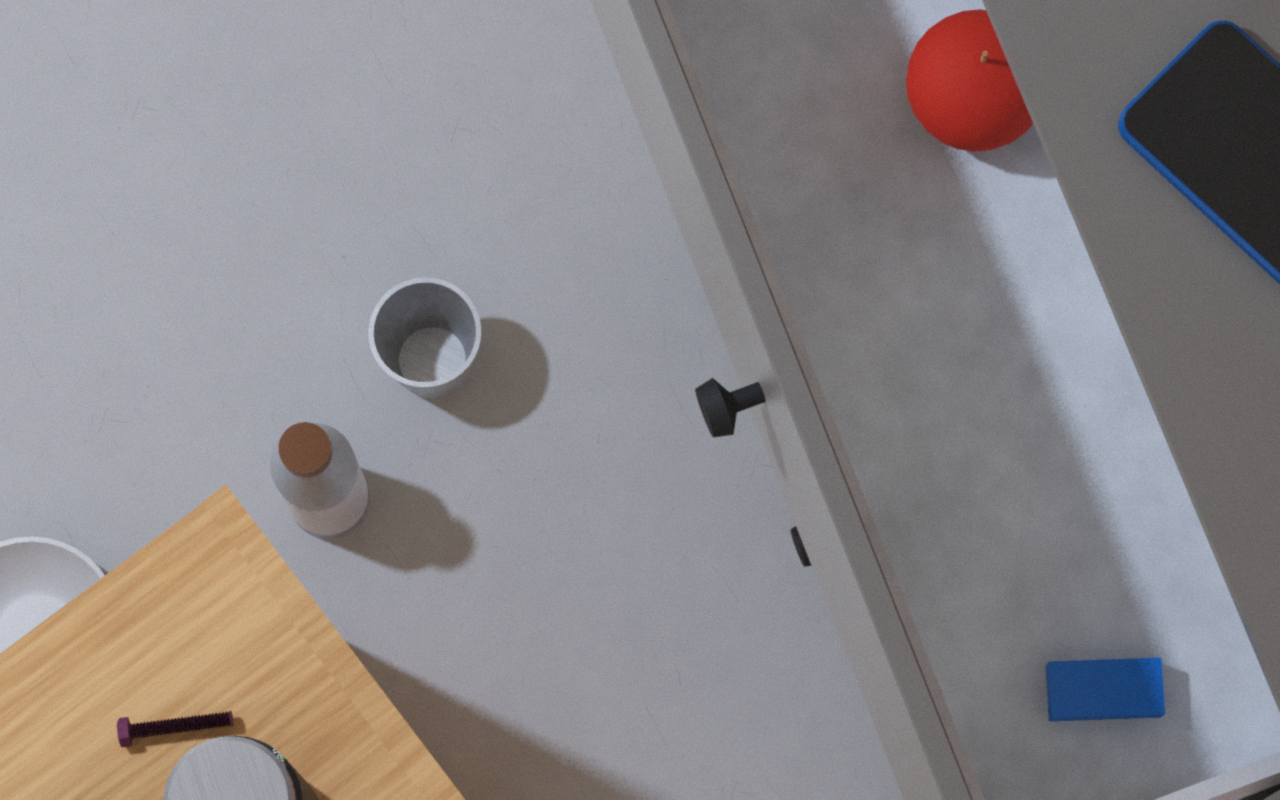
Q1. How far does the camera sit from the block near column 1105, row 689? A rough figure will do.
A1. about 1.6 m

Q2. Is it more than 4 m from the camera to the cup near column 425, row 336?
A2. no

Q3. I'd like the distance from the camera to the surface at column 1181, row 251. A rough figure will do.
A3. about 1.5 m

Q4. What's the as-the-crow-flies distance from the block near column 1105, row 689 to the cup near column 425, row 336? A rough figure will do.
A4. about 0.7 m

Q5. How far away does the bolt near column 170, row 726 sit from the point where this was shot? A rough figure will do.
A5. about 1.6 m

